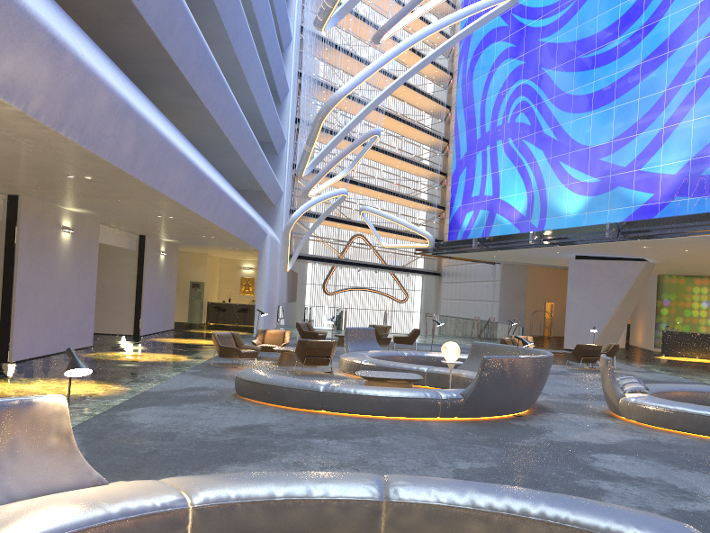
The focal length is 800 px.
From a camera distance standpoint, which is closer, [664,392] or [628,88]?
[664,392]

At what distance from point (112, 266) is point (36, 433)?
75.6 ft

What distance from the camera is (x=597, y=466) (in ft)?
29.0

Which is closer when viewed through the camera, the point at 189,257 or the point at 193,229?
the point at 193,229

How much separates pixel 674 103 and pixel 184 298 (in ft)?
79.7

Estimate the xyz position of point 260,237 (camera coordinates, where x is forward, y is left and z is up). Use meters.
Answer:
(31.39, 3.69, 1.14)

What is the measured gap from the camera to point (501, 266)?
155 feet

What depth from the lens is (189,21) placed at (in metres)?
15.0

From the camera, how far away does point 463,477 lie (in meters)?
7.94

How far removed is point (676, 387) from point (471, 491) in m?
10.7

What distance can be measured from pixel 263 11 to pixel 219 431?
21480mm

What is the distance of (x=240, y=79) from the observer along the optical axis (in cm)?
2860

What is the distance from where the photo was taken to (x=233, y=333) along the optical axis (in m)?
18.8

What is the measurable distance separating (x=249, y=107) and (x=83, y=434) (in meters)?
25.1

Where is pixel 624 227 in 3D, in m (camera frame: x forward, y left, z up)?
(25.99, -8.85, 1.28)

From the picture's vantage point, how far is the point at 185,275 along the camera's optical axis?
1567 inches

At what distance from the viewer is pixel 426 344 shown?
32062 mm

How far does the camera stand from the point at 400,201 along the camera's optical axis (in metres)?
57.8

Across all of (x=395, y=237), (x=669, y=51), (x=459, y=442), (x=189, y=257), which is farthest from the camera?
(x=395, y=237)

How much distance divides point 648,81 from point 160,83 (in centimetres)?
1711

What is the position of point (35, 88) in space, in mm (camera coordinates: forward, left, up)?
(8344, 3278, 1821)

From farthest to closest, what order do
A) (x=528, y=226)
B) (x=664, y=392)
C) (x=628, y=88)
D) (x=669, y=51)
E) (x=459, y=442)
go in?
(x=528, y=226) > (x=628, y=88) > (x=669, y=51) > (x=664, y=392) > (x=459, y=442)

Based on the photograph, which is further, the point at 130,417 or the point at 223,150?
the point at 223,150
